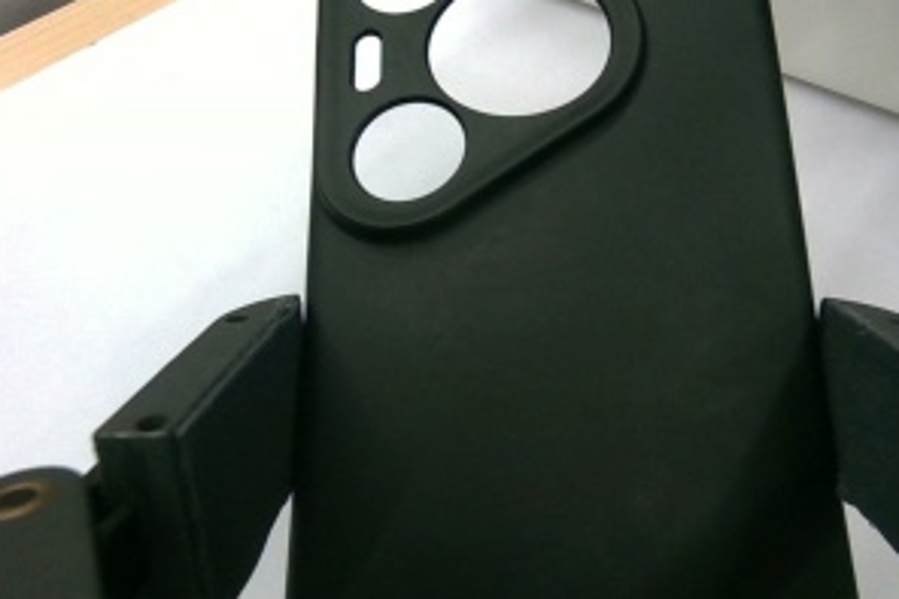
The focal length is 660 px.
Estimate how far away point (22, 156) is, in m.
0.28
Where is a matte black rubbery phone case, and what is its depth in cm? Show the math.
Pixel: (563, 466)
Edge pixels: (308, 288), (809, 288)
Apparent size = 809 - 308 = 501 px
Physical size ≈ 6.7 cm
Distance from the camera = focal length · physical size / apparent size = 660 · 6.7 / 501 = 8.8 cm
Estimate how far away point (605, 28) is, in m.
0.34
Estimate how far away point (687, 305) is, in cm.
8.6
